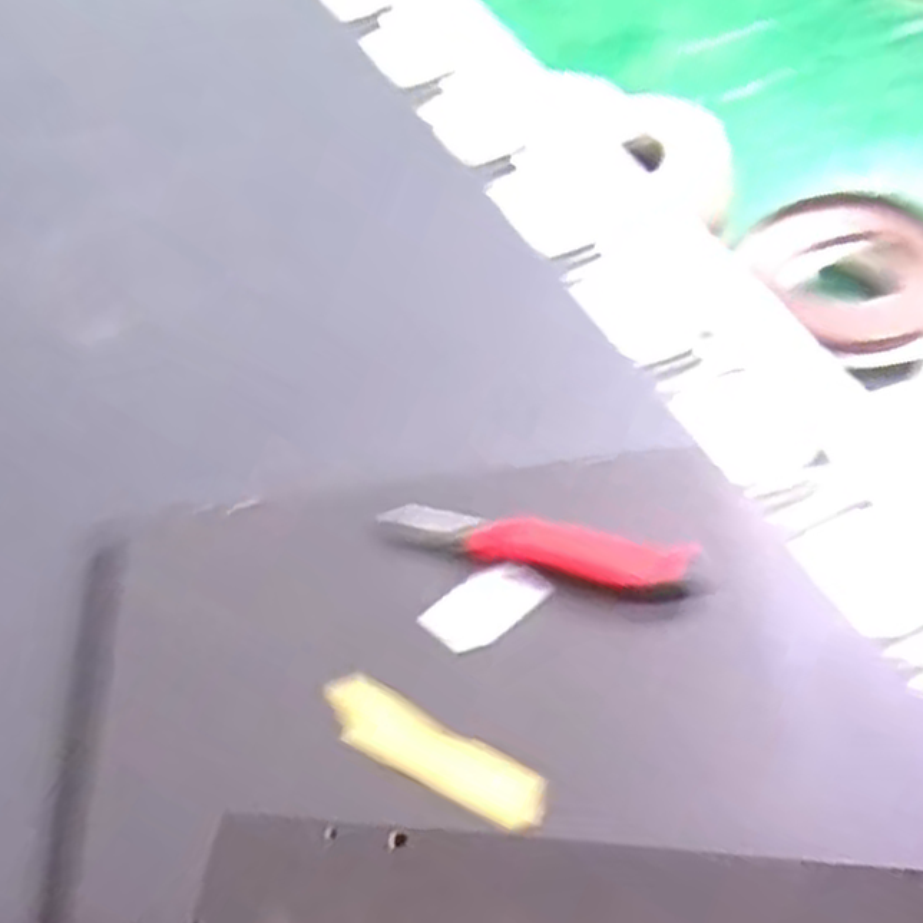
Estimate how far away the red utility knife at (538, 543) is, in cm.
76.2
